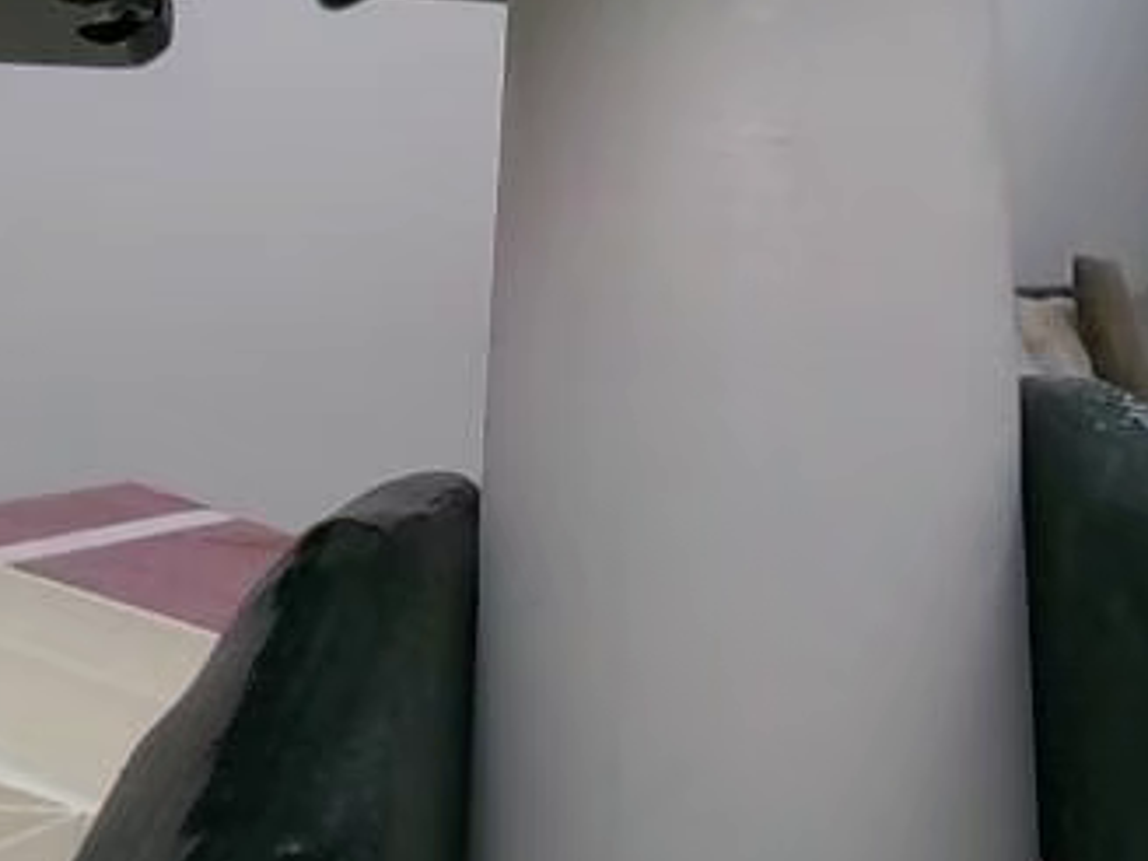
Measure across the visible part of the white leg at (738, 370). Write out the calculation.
Real size ≈ 3.3 cm
Opposite edges: (491, 366), (1012, 376)
Size in the image = sqrt((1012 - 491)^2 + (376 - 366)^2) = 521 px
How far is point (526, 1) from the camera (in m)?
0.095
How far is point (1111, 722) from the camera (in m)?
0.075
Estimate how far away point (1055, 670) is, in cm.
8.2
